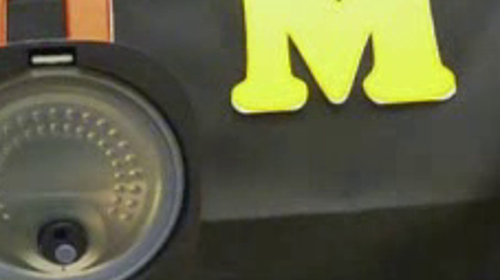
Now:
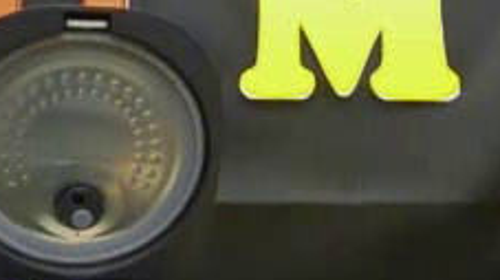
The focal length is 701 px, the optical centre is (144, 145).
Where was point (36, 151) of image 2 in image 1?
[15, 188]
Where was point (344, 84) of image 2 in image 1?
[337, 91]
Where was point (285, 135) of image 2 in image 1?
[280, 148]
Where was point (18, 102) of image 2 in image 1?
out of view
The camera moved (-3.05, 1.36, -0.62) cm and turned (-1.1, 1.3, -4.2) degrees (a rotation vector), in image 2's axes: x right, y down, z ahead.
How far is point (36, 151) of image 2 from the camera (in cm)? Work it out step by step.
Same point in image 1: (15, 188)
Lens distortion: too large to triangulate
Depth by eye ≈ 51.6 cm
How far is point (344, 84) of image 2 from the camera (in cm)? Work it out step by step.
Same point in image 1: (337, 91)
Lens distortion: too large to triangulate
Depth by eye ≈ 100.9 cm
